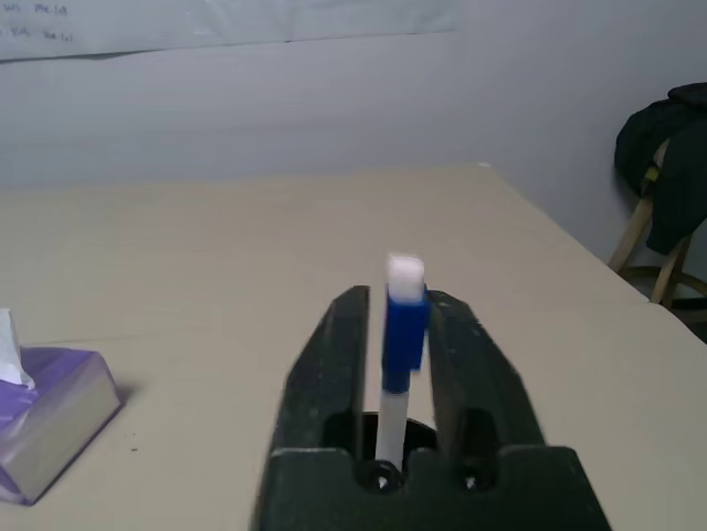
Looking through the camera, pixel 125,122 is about 52.7 inches away.
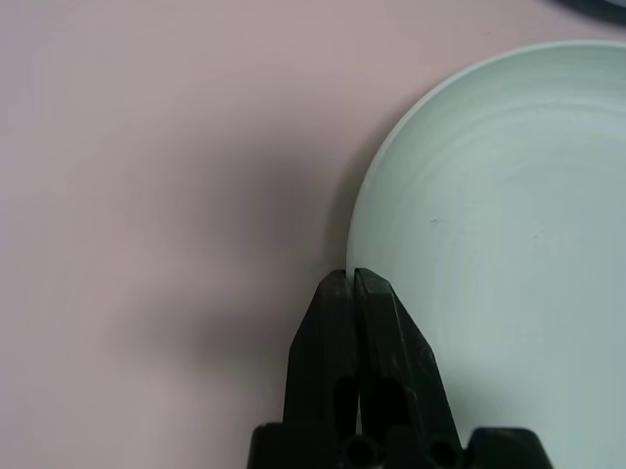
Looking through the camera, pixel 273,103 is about 6.0 inches away.
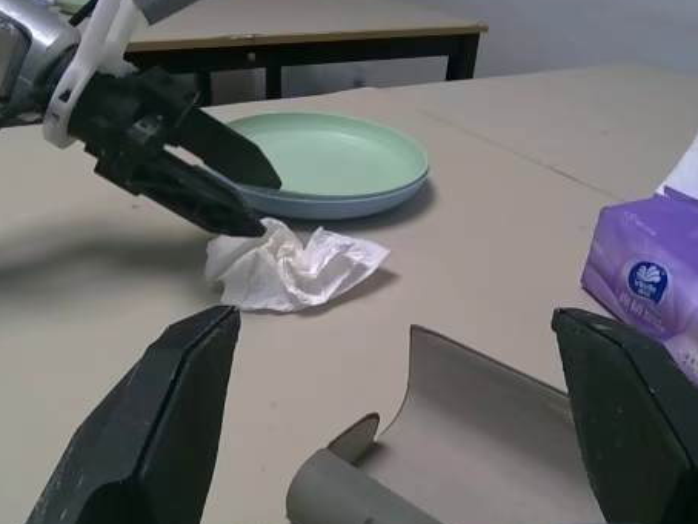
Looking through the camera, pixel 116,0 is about 12.2 inches away.
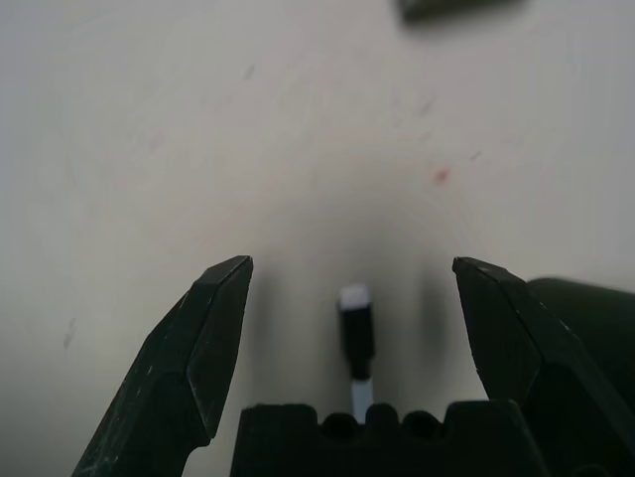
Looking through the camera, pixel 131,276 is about 5.8 inches away.
